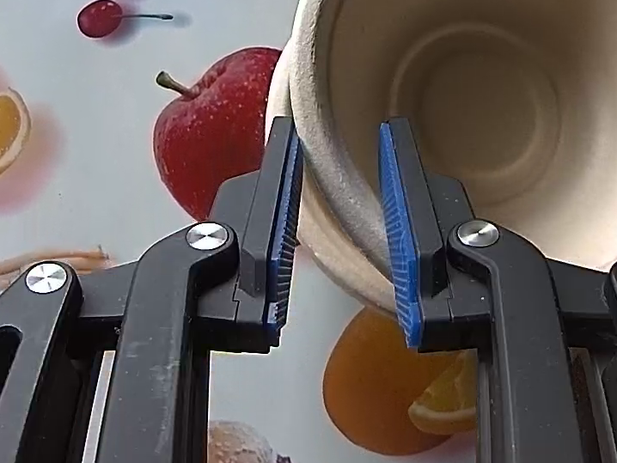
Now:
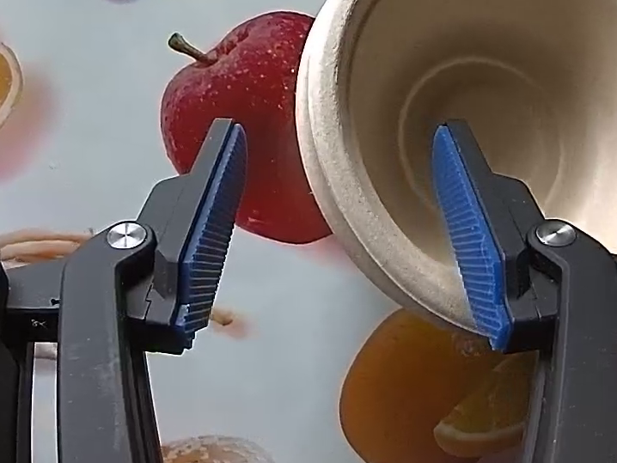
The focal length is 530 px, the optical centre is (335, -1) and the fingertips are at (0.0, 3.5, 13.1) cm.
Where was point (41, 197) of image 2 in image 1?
[53, 222]
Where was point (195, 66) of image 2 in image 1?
[181, 100]
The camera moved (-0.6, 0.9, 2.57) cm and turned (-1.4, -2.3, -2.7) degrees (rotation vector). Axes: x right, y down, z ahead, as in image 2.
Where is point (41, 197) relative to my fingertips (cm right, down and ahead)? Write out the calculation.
In image 1: (53, 222)
Lens distortion: too large to triangulate
Depth ≈ 14.1 cm
Right of the camera ≈ -9.3 cm
Down from the camera ≈ 6.3 cm
From the fingertips = (right, down, depth) − fingertips = (-9.3, 6.3, 14.1) − (0.0, 3.5, 13.1) = (-9.3, 2.8, 1.0) cm
Between the fingers? no
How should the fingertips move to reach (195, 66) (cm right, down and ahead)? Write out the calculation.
In image 1: (181, 100)
Lens distortion: too large to triangulate
Depth ≈ 18.2 cm
Right of the camera ≈ -5.0 cm
Down from the camera ≈ 2.4 cm
From the fingertips = (right, down, depth) − fingertips = (-5.0, 2.4, 18.2) − (0.0, 3.5, 13.1) = (-5.0, -1.1, 5.1) cm
Between the fingers? no
